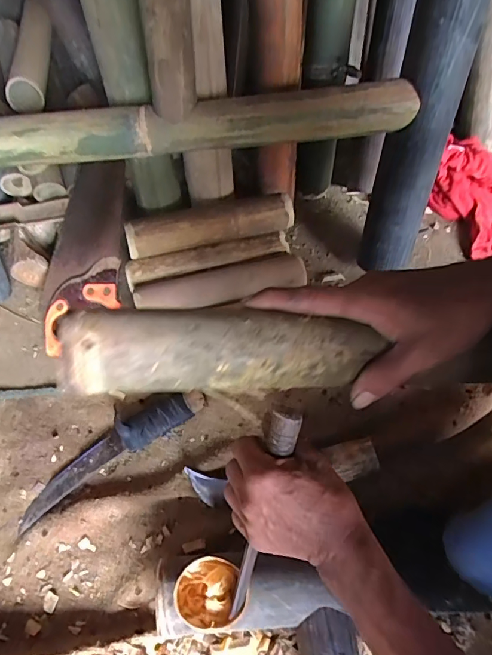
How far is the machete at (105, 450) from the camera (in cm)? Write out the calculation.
Edge pixels: (18, 526), (204, 396)
Real span: about 31.1 cm
Span in pixels = sqrt((204 - 18)^2 + (526 - 396)^2) = 227 px
Focal length: about 430 px
Distance from the camera = focal length * real span / span in pixels = 430 * 31.1 / 227 = 58.9 cm
